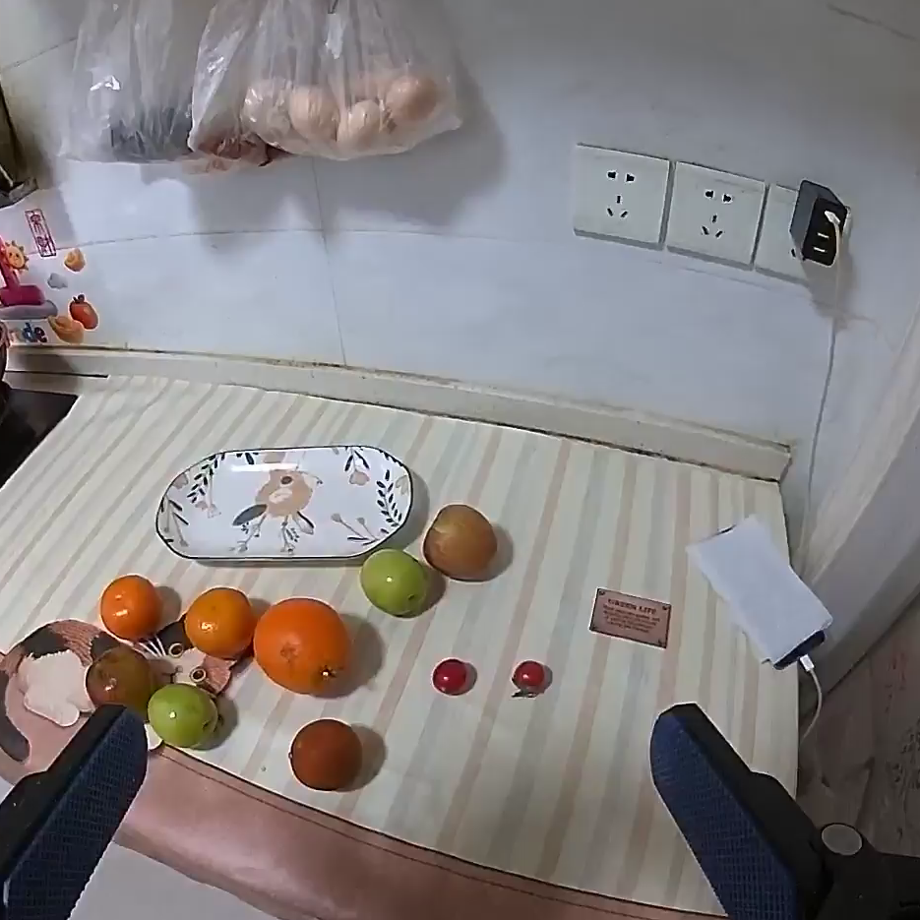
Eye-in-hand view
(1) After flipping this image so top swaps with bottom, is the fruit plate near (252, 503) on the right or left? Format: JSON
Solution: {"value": "left"}
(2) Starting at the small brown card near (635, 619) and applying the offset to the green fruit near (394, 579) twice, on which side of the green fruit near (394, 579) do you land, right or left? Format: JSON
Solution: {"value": "left"}
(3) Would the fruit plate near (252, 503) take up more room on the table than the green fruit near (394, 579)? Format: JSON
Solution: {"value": "yes"}
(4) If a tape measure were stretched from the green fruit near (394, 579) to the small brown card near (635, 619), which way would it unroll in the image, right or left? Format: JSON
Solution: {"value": "right"}
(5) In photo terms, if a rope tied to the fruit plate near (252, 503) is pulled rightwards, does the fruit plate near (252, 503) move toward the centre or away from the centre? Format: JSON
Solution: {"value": "toward the centre"}
